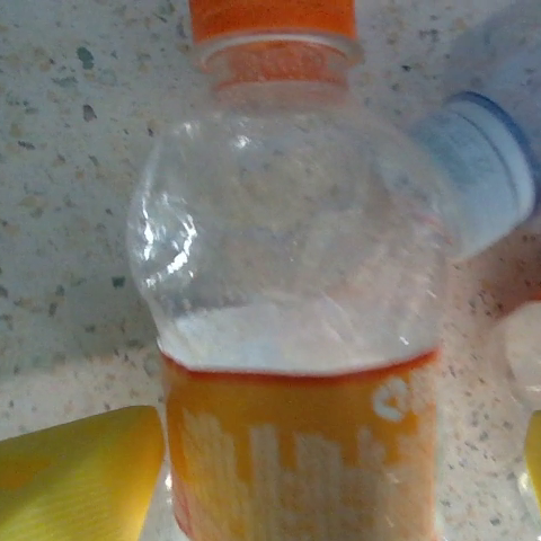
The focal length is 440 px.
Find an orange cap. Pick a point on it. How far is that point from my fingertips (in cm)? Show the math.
Where the fingertips would meet: at (342, 431), depth: about 9.3 cm
Orange cap: at (215, 17), depth: about 7.2 cm
Forward = object depth - fingertip depth = 7.2 - 9.3 = -2.1 cm
Right of the fingertips: about -2.1 cm
Down from the fingertips: about -7.6 cm
Distance = sqrt(forward^2 + right^2 + down^2) = sqrt((-2.1)^2 + (-2.1)^2 + (-7.6)^2) = 8.2 cm
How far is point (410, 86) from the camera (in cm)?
12.0
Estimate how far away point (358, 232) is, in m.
0.073
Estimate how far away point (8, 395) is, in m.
0.105
